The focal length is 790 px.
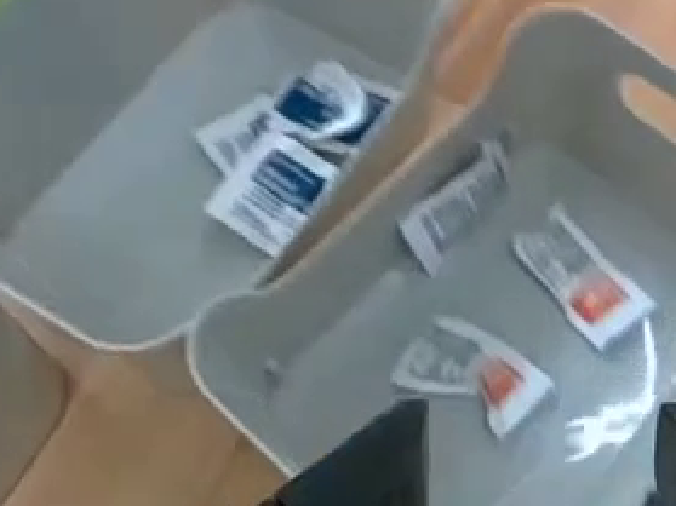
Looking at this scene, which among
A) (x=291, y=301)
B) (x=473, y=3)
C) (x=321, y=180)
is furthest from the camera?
(x=473, y=3)

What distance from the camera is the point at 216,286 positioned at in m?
0.341

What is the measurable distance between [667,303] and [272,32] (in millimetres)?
227

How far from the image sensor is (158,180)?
1.210ft

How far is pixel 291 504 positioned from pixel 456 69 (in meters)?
0.334

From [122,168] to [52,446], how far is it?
0.125 m

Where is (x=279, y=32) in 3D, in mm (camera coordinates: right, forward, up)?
(-26, 398, 106)

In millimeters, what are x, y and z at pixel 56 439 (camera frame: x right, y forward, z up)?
(-108, 325, -74)

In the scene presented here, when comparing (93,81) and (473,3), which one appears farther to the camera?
(473,3)

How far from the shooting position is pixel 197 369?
24.2 centimetres

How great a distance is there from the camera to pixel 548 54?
0.300 meters

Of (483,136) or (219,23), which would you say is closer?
(483,136)

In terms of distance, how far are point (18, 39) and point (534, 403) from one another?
24.1cm

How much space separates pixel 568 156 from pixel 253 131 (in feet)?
0.462

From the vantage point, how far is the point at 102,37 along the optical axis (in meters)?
0.360

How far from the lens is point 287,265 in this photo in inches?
11.28

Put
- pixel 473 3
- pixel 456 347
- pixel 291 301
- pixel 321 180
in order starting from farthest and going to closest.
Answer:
1. pixel 473 3
2. pixel 321 180
3. pixel 456 347
4. pixel 291 301

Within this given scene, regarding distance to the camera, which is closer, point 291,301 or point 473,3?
point 291,301

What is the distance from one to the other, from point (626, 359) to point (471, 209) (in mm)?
90

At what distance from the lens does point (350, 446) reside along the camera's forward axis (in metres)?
0.089

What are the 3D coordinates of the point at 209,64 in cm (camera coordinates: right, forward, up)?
(-5.8, 39.4, 8.8)

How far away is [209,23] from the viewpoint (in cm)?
40.4

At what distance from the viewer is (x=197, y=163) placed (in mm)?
371
